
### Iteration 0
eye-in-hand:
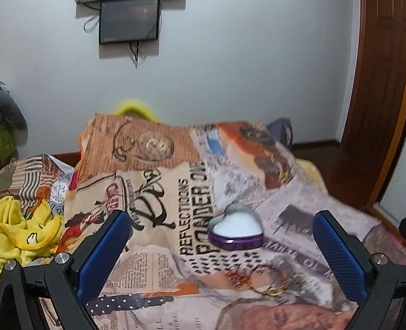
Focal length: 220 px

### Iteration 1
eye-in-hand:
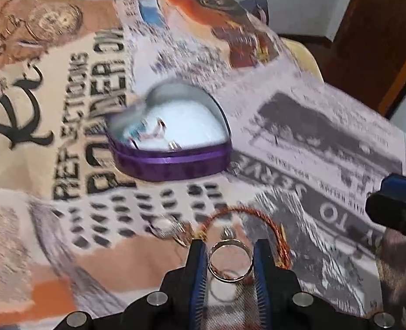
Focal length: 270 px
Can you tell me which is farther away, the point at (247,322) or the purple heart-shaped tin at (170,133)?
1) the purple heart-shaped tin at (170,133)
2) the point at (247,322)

1)

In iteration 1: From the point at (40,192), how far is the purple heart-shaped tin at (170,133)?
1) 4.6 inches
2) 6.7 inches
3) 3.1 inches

1)

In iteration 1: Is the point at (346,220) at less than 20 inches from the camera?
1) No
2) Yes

2)

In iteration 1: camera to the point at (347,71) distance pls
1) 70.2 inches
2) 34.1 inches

1)

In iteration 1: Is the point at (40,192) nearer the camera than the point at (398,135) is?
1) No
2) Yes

2)

